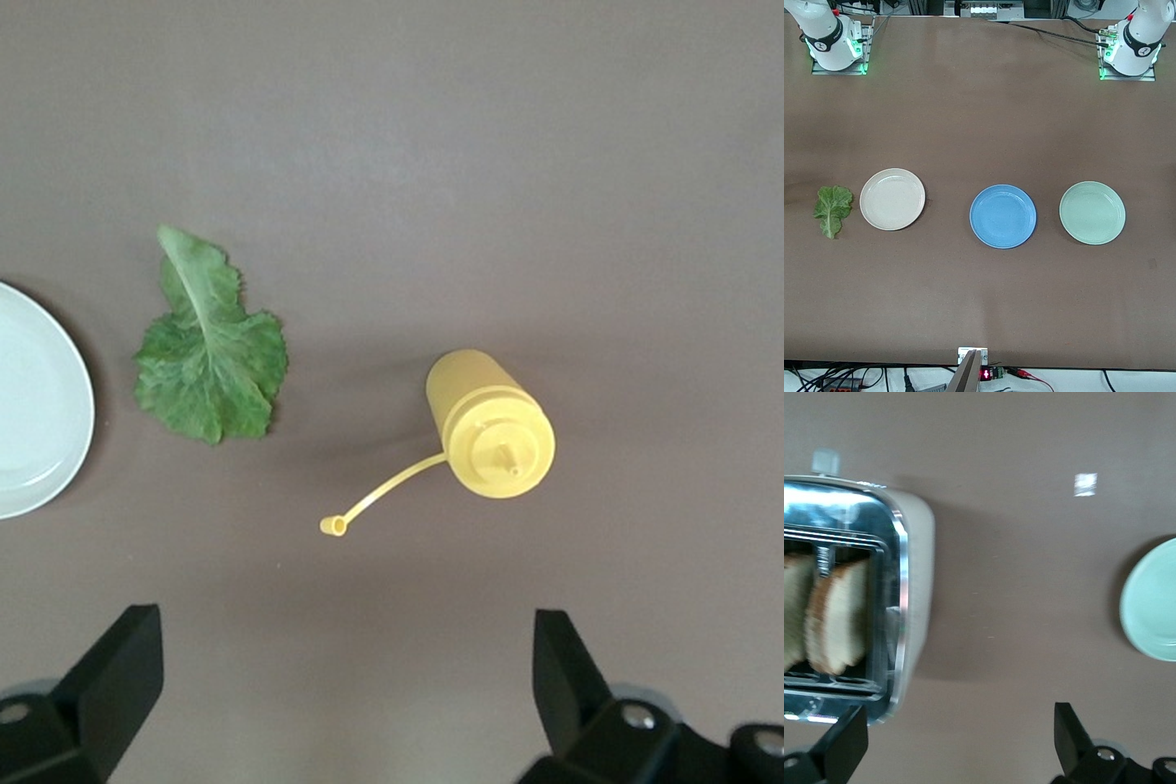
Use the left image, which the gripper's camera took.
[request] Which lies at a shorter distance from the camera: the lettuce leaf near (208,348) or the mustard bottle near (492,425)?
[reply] From the camera's viewpoint, the closer of the lettuce leaf near (208,348) and the mustard bottle near (492,425) is the mustard bottle.
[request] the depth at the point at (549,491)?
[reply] The range from the camera to the point at (549,491) is 21.5 in.
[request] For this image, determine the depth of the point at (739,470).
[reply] The photo places the point at (739,470) at a depth of 21.5 in.
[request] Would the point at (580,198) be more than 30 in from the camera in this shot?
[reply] no
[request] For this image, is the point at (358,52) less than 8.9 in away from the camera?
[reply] no
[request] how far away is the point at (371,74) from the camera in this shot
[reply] The point at (371,74) appears at a camera distance of 18.4 in.
